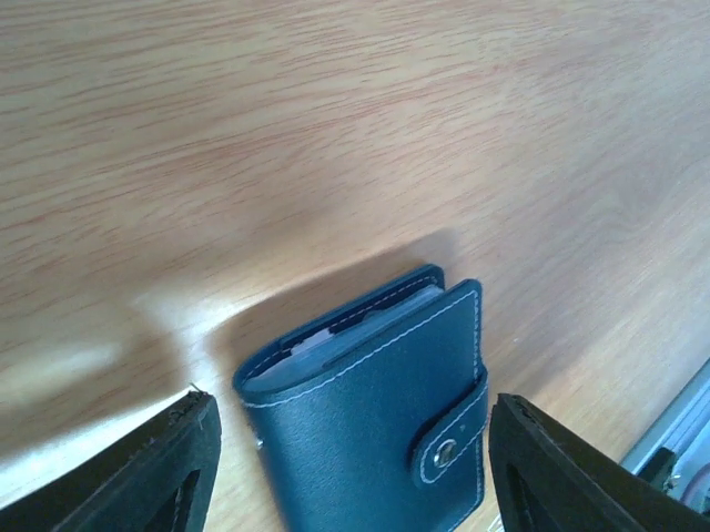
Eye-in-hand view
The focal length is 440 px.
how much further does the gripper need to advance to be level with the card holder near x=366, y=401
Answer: 1.6 centimetres
